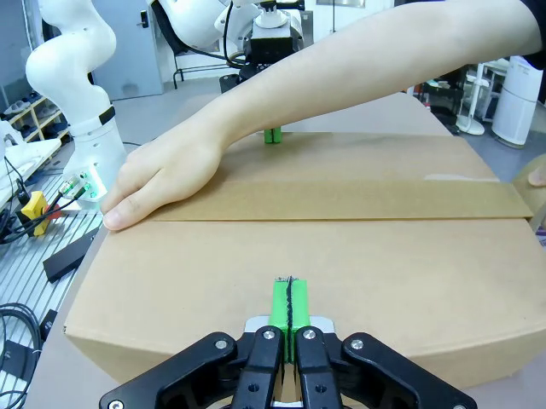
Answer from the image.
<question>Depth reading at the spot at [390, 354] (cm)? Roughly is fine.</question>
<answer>9cm.</answer>
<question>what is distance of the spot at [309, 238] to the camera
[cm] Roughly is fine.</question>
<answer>19cm.</answer>
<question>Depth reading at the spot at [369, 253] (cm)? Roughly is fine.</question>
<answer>19cm.</answer>
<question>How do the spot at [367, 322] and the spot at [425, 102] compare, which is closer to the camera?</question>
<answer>The spot at [367, 322].</answer>
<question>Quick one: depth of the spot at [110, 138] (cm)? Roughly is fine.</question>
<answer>62cm.</answer>
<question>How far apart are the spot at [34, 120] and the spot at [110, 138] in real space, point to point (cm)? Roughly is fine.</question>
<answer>268cm.</answer>
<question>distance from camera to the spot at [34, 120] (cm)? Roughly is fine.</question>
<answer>228cm.</answer>
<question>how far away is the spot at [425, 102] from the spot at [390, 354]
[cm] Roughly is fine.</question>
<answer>297cm.</answer>
